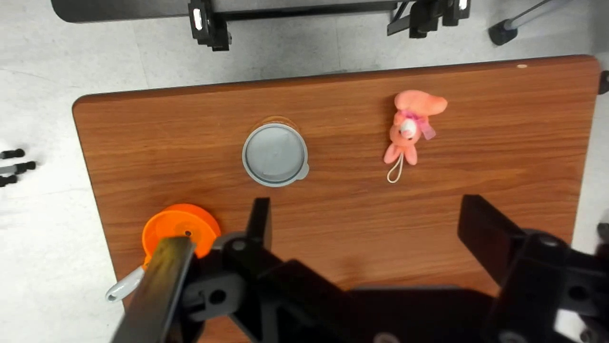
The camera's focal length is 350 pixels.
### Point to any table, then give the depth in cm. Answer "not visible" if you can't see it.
(185, 143), 39.3 cm

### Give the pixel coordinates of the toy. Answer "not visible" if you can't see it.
(406, 133)

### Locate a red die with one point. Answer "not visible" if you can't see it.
not visible

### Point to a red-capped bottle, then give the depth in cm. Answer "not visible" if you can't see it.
not visible

